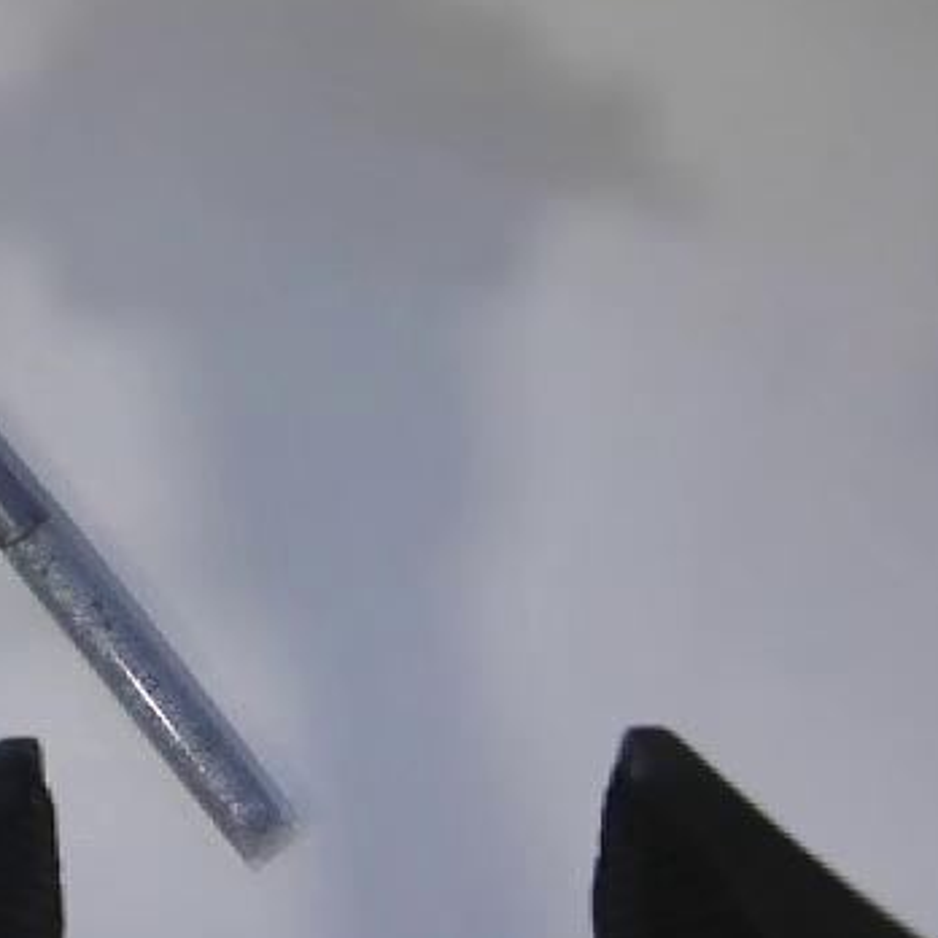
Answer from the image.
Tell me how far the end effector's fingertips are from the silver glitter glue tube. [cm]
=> approx. 19.0 centimeters
